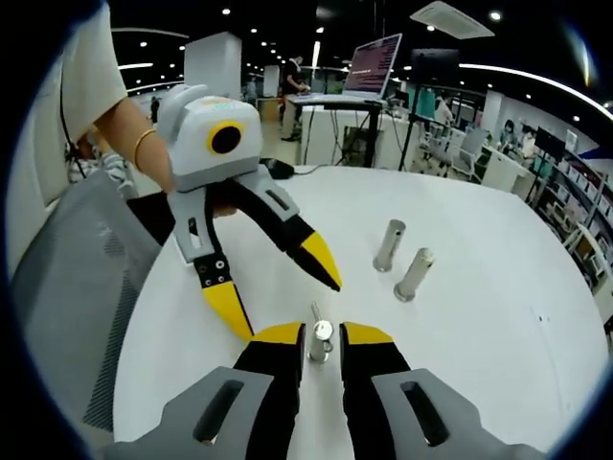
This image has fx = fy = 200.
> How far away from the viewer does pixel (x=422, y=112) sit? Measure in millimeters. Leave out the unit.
1346
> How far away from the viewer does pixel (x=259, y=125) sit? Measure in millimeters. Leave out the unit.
133
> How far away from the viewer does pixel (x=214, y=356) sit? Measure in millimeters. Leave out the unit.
142
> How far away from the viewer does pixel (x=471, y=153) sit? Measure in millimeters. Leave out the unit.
1733
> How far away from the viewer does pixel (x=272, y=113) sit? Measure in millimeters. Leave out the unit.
4314
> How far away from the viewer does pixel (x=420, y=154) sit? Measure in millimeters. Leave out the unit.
2605
